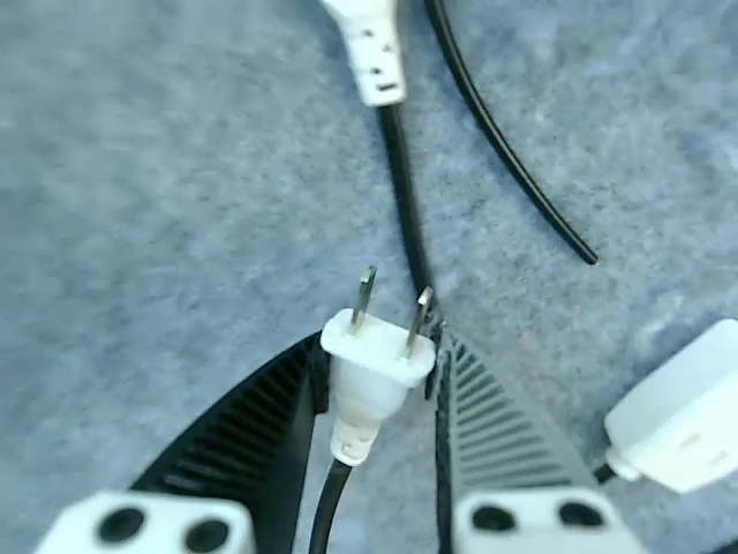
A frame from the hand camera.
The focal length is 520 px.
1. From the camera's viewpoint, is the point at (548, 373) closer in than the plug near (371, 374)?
nope
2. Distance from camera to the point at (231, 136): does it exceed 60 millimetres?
yep
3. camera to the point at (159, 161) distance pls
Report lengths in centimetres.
13.5 centimetres
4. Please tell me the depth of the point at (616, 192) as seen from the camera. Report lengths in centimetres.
13.4 centimetres
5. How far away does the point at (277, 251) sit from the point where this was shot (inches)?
5.7 inches
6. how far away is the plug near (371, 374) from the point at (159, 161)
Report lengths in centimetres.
7.8 centimetres
